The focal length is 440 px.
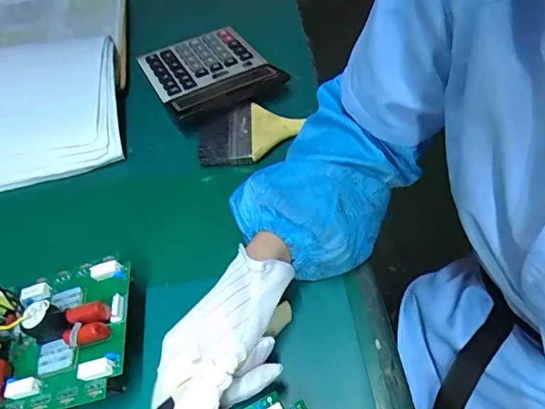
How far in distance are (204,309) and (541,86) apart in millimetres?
243

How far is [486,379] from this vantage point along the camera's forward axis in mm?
378

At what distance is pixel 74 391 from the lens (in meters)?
0.305

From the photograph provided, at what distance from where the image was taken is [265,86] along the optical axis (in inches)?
20.61

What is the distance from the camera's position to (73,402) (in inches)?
11.86

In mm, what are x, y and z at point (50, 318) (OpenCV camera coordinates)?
(-160, 82, 314)

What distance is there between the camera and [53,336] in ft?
1.055

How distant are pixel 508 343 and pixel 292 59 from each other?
104.7cm

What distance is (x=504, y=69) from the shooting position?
0.234 metres

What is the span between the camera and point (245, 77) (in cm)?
54.8

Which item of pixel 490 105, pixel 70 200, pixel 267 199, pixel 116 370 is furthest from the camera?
pixel 70 200

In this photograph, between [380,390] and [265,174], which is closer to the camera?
[380,390]

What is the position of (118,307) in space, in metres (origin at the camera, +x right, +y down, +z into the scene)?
(-0.116, 0.077, 0.327)

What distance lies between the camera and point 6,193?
49.6cm

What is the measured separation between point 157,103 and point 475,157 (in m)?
0.385

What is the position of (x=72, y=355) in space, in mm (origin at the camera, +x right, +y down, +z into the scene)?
(-146, 110, 318)

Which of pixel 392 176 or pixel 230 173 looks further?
pixel 230 173

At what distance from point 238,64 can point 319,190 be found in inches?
11.06

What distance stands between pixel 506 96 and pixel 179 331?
249 mm

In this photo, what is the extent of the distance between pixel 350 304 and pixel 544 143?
0.646ft

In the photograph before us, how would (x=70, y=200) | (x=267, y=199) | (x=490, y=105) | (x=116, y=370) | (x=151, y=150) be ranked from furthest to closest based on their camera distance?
(x=70, y=200) > (x=151, y=150) > (x=267, y=199) > (x=116, y=370) > (x=490, y=105)

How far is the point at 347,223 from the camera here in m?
0.360
